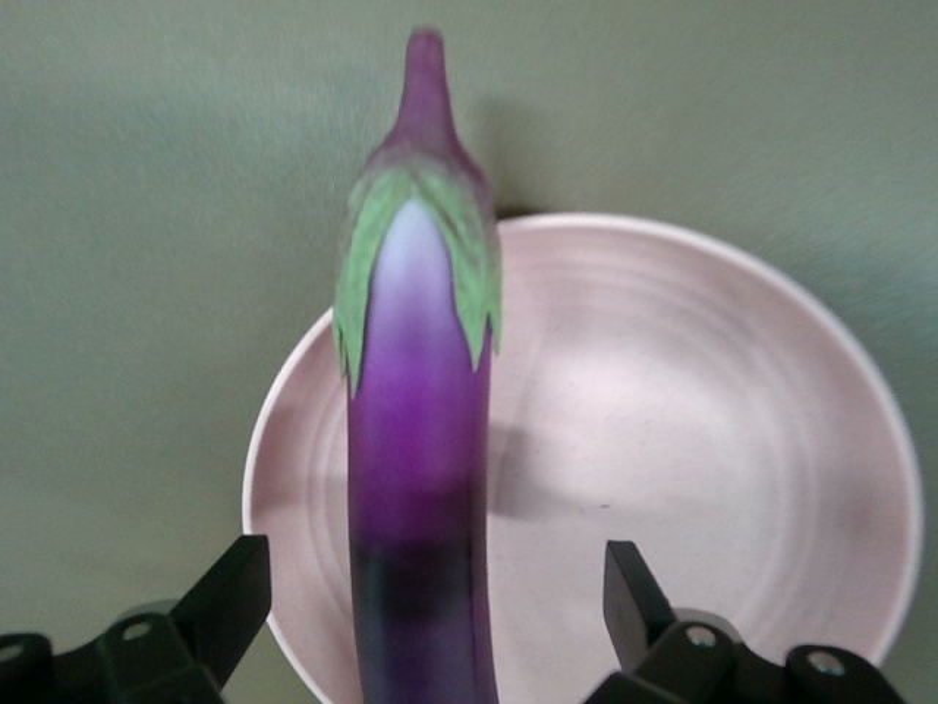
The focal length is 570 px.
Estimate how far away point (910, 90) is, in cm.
15.4
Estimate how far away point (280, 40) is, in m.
0.166
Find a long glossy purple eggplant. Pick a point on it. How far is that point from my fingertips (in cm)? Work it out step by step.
Where the fingertips would meet: pixel (437, 573), depth ~ 16.4 cm
Long glossy purple eggplant: pixel (418, 292), depth ~ 11.6 cm
Forward = object depth - fingertip depth = 11.6 - 16.4 = -4.8 cm
Right of the fingertips ~ -0.1 cm
Down from the fingertips ~ -7.6 cm
Straight-line distance = sqrt(forward**2 + right**2 + down**2) = sqrt((-4.8)**2 + (-0.1)**2 + (-7.6)**2) = 9.0 cm
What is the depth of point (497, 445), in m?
0.185
